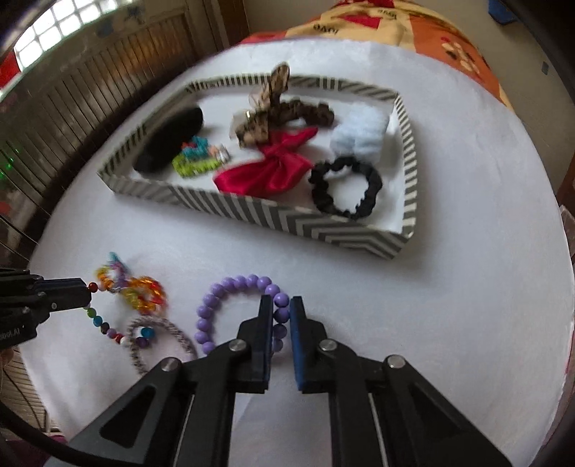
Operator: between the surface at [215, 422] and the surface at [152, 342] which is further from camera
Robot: The surface at [152, 342]
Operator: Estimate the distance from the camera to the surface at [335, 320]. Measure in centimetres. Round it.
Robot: 13 centimeters
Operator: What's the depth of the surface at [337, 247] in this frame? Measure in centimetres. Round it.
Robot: 16 centimeters
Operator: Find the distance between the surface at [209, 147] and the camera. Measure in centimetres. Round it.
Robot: 22 centimeters
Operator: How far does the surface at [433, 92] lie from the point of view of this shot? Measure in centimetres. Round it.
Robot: 21 centimeters
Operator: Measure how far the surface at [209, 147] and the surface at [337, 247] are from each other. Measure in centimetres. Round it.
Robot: 17 centimeters
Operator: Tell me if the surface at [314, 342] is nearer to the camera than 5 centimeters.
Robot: No
